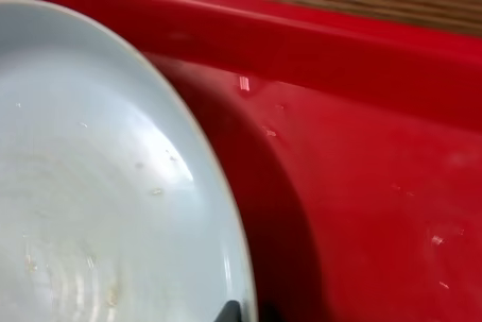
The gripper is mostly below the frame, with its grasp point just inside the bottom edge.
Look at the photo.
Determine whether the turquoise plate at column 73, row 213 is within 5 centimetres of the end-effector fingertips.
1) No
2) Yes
1)
